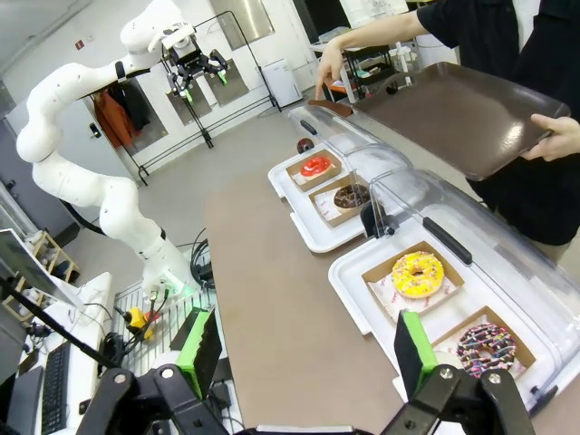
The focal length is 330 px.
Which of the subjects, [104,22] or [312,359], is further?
[104,22]

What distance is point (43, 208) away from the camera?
11.077ft

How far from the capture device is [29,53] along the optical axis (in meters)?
2.618

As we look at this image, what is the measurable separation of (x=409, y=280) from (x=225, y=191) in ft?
2.446

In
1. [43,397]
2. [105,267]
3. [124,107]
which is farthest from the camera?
[124,107]

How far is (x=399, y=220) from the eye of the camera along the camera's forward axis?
26.20 inches

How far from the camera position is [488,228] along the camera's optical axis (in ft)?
1.831

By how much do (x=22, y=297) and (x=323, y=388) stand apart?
603 millimetres

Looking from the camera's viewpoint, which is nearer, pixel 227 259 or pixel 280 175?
pixel 227 259

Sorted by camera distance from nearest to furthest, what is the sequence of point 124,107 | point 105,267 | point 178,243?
1. point 178,243
2. point 105,267
3. point 124,107

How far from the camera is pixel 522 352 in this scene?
368mm

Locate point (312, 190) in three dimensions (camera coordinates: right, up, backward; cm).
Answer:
(6.0, 9.7, -91.4)

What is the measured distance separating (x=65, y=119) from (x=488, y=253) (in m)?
4.190

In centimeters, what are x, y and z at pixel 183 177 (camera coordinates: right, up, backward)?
(-118.0, 53.6, -348.1)

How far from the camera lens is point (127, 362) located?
2.886 feet

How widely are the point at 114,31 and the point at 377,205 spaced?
388.8 cm

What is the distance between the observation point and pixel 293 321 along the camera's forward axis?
2.039 feet

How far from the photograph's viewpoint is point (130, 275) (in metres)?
2.495

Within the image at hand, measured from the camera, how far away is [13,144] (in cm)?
288.4

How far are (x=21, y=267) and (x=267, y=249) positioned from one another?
863 millimetres

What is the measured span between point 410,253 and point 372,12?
3342 millimetres

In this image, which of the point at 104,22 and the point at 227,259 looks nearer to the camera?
the point at 227,259

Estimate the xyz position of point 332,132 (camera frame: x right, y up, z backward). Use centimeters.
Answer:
(9.7, 21.6, -74.0)
